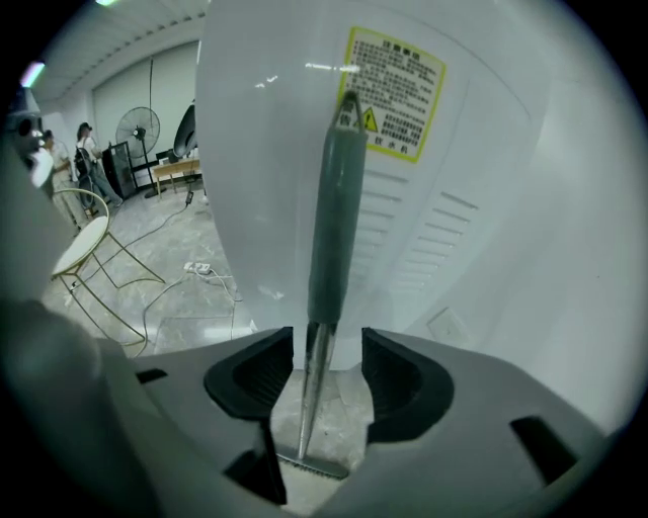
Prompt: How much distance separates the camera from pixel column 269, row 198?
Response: Depth: 9.8 centimeters.

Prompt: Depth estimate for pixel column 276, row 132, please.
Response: The camera is 7.1 centimeters from pixel column 276, row 132.

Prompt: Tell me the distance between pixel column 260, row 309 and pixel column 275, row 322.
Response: Around 3.8 centimeters.

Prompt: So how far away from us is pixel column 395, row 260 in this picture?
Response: About 13.5 centimeters.

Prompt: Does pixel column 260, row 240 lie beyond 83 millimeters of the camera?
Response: Yes.

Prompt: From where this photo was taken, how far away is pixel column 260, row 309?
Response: Around 18.9 centimeters.

